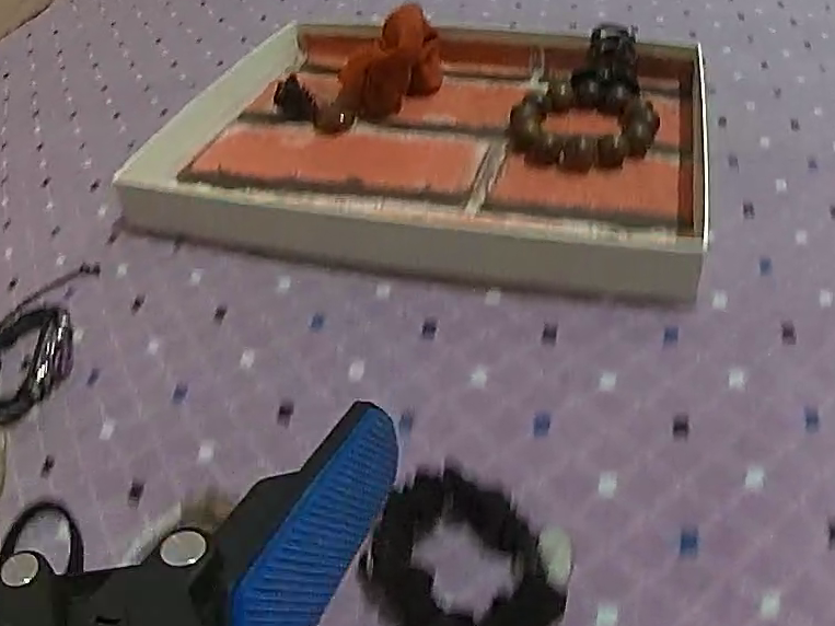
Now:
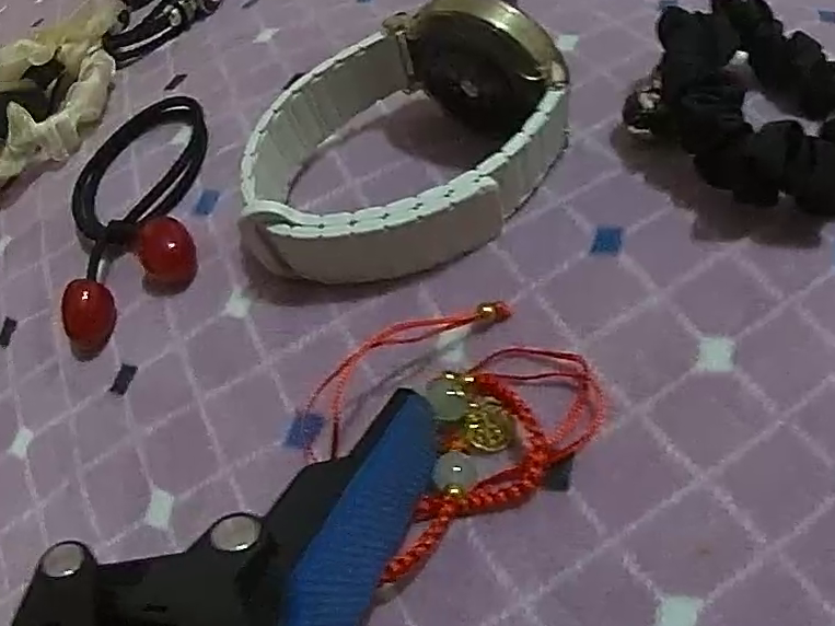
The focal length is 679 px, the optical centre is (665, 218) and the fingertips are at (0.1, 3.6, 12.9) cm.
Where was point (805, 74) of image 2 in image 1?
[497, 525]
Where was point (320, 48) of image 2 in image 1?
[150, 456]
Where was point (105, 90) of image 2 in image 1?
[0, 465]
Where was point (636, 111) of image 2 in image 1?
[366, 566]
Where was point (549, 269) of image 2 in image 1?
out of view
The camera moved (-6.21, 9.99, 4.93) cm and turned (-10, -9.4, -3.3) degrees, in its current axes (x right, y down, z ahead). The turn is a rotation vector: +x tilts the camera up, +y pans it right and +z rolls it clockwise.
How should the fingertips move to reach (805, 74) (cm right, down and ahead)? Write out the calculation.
Match in image 1: (497, 525)
Lens distortion: too large to triangulate
Depth by eye: about 17.1 cm
Right of the camera: about 3.7 cm
Down from the camera: about -3.7 cm
Offset = (right, down, depth) - fingertips = (3.7, -3.7, 17.1) - (0.1, 3.6, 12.9) = (3.6, -7.3, 4.2) cm
Between the fingers? no
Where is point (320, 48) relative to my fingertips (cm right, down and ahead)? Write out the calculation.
Match in image 1: (150, 456)
Lens distortion: too large to triangulate
Depth by eye: about 19.4 cm
Right of the camera: about -11.2 cm
Down from the camera: about -5.5 cm
Offset = (right, down, depth) - fingertips = (-11.2, -5.5, 19.4) - (0.1, 3.6, 12.9) = (-11.3, -9.1, 6.5) cm
Between the fingers? no
